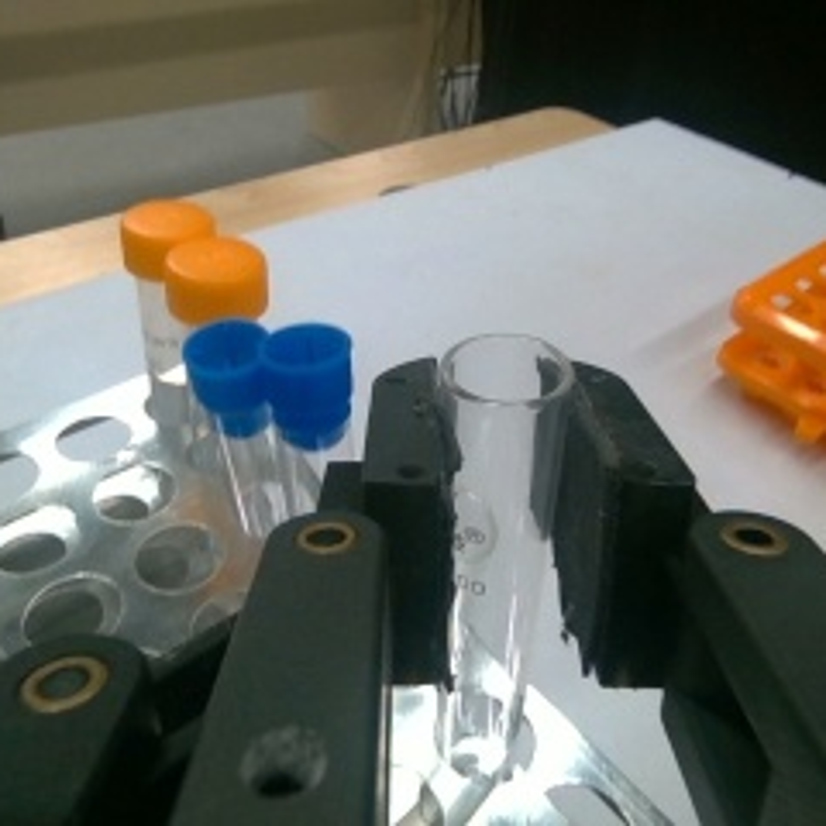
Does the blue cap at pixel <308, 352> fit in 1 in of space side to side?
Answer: yes
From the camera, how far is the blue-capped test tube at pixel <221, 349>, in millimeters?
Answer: About 137 mm.
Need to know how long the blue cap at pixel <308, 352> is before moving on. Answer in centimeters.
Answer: That's around 2.2 cm.
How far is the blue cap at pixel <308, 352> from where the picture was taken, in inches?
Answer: I'd estimate 5.2 in.
